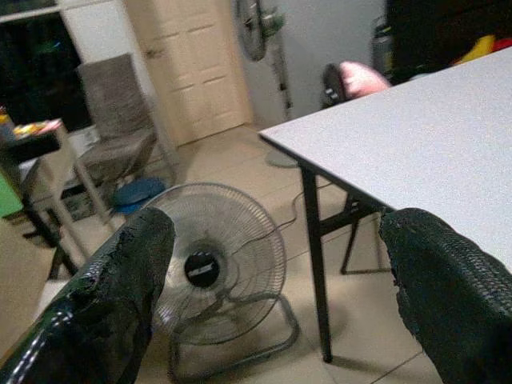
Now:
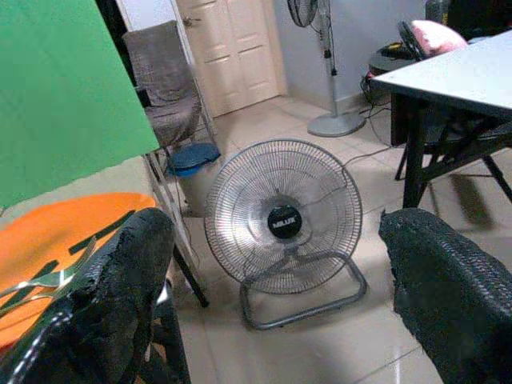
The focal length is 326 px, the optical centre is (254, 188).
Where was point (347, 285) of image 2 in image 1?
[280, 329]
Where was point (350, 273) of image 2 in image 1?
[284, 316]
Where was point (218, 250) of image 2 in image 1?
hidden
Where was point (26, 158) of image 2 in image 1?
out of view
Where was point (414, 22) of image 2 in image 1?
[343, 64]
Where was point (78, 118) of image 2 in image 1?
out of view
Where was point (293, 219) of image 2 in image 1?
[209, 267]
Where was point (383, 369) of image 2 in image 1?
out of view
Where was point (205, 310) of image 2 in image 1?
hidden
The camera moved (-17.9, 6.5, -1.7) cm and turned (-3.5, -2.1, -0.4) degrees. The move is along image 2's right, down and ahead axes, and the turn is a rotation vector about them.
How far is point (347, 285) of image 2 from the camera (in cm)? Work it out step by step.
Match in image 1: (280, 329)
Lens distortion: small
Corrected for the turn = (280, 329) rotated by (3.5, 2.1, 0.4) degrees = (290, 307)
Shift in x = 290 - 347 = -57 px
Pixels from centre = 290 - 254 = 36 px
Depth = (focal length * move right - pixels from centre * move ahead) / shift = (326 * (-17.9) - 36 * (-1.7)) / (-57) = (-5835.4 - (-61.2)) / (-57) = -5774.2 / (-57) = 101.3 cm
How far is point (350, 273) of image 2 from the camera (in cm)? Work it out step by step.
Match in image 1: (284, 316)
Lens distortion: small
Corrected for the turn = (284, 316) rotated by (3.5, 2.1, 0.4) degrees = (295, 294)
Shift in x = 295 - 350 = -55 px
Pixels from centre = 295 - 254 = 41 px
Depth = (focal length * move right - pixels from centre * move ahead) / shift = (326 * (-17.9) - 41 * (-1.7)) / (-55) = (-5835.4 - (-69.7)) / (-55) = -5765.7 / (-55) = 104.8 cm
